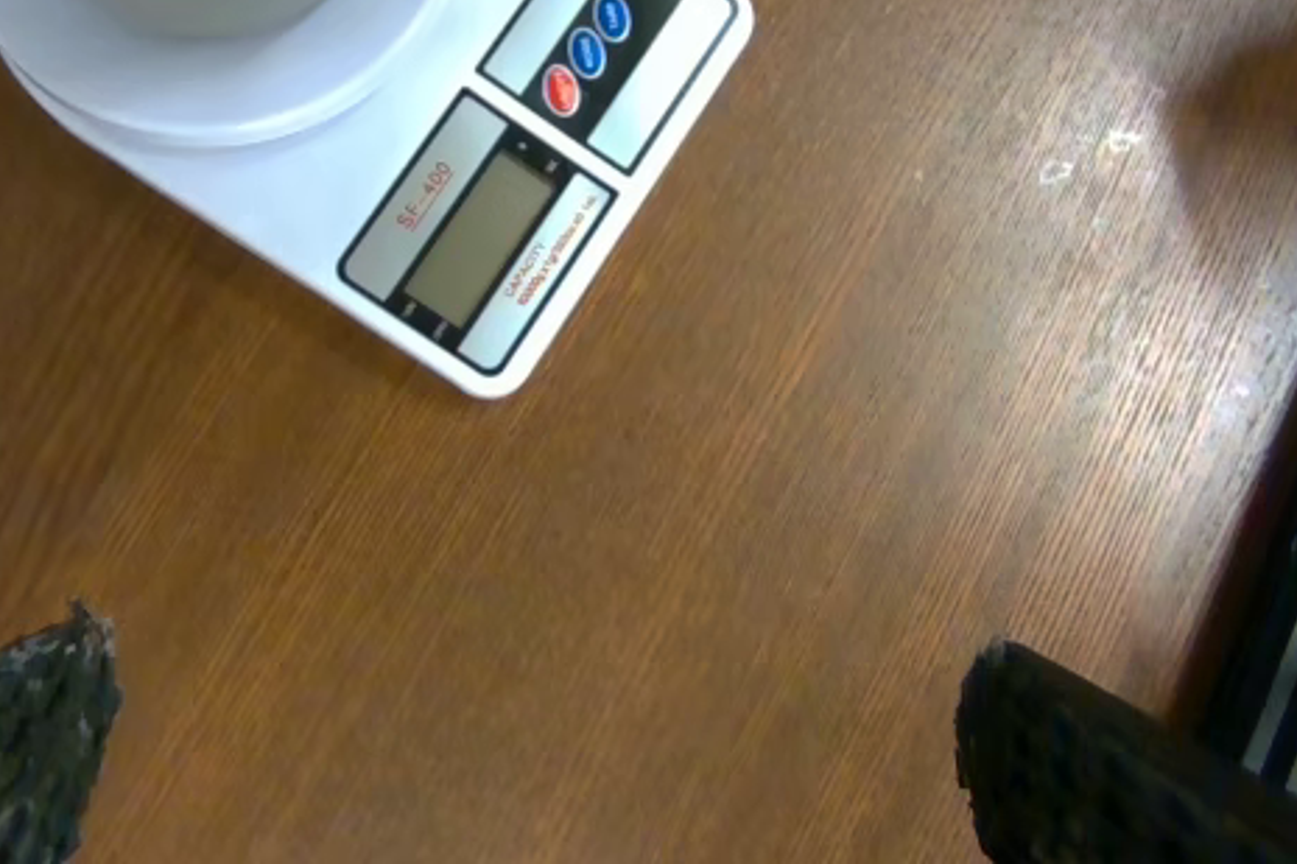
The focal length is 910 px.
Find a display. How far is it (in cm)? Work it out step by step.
Position in the image: (504, 205)
Edge pixels: (434, 309), (527, 169)
Apparent size = sqrt((527 - 434)^2 + (309 - 169)^2) = 168 px
True size ≈ 5.0 cm
Distance = focal length * true size / apparent size = 910 * 5.0 / 168 = 27.1 cm
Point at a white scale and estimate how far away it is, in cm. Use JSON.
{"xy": [423, 146], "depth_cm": 26.6}
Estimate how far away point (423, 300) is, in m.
0.26
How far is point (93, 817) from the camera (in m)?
0.26
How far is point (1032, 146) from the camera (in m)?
0.30
